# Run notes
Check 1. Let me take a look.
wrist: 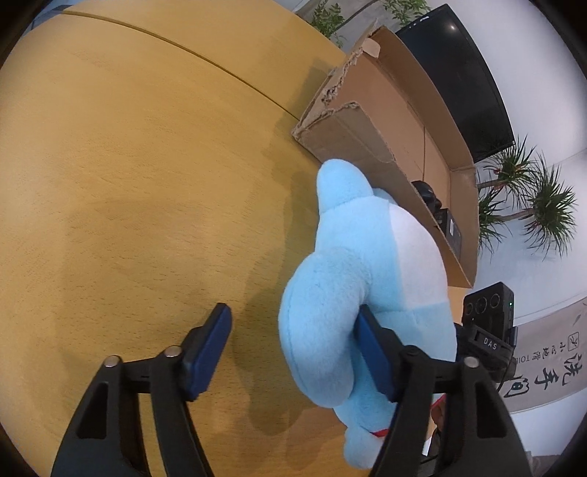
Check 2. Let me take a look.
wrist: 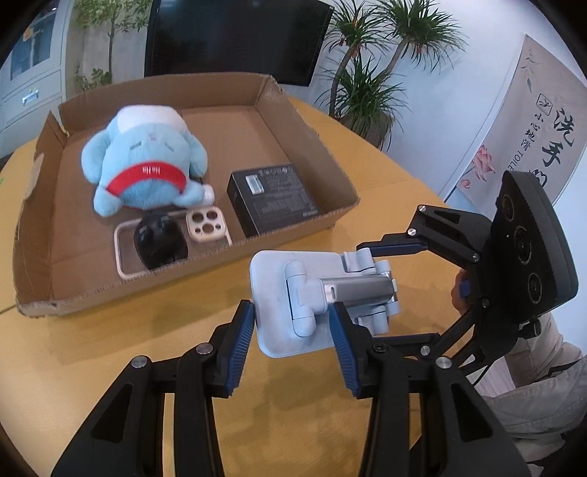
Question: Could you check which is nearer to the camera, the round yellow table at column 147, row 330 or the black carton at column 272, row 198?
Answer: The round yellow table is nearer the lens.

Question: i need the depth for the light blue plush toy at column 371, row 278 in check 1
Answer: Its depth is about 11.5 cm.

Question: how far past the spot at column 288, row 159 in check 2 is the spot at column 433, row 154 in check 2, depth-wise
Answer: It's 109.1 cm farther away.

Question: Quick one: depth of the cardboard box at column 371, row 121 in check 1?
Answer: Somewhere near 13.9 cm.

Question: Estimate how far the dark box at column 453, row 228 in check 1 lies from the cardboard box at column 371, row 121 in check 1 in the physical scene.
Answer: The distance is about 31.1 cm.

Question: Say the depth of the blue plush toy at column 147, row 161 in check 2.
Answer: 19.2 cm.

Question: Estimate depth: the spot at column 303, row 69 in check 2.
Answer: 121.5 cm.

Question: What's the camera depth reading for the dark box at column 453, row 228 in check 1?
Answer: 33.0 cm.

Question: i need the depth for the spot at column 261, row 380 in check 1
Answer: That's 13.0 cm.

